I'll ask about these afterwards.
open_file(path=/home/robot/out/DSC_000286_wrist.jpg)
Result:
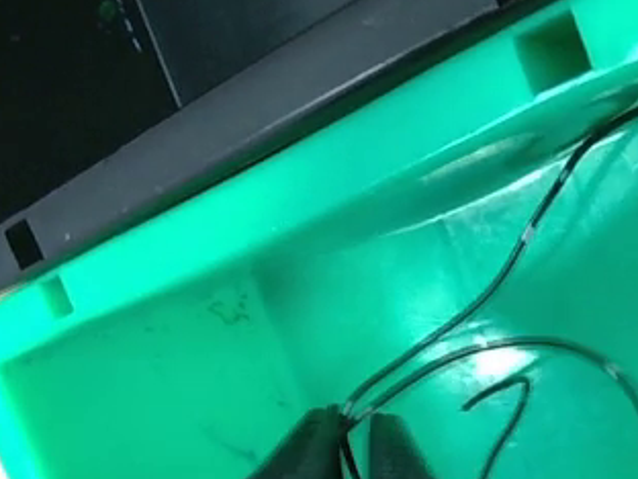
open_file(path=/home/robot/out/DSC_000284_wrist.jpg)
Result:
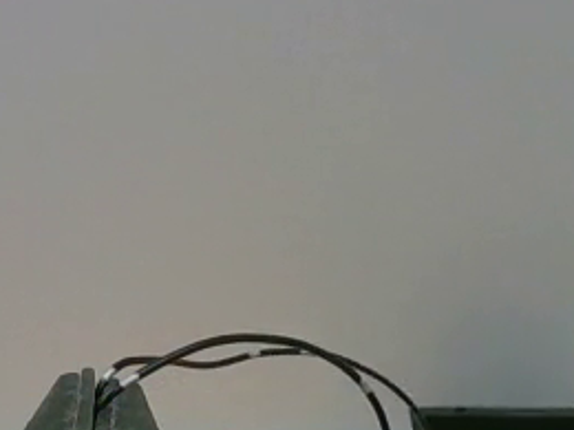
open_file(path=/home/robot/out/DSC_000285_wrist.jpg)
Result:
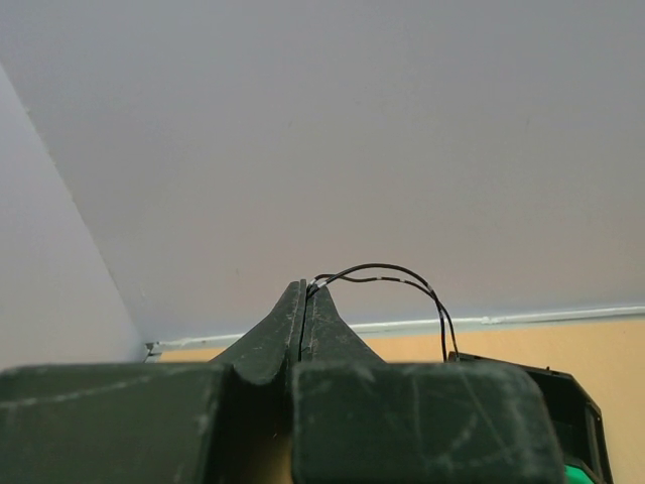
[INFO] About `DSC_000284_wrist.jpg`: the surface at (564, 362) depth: 661 mm.
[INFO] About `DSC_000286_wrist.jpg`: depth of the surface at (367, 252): 187 mm.
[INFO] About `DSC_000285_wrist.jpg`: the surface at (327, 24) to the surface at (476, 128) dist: 229 mm.
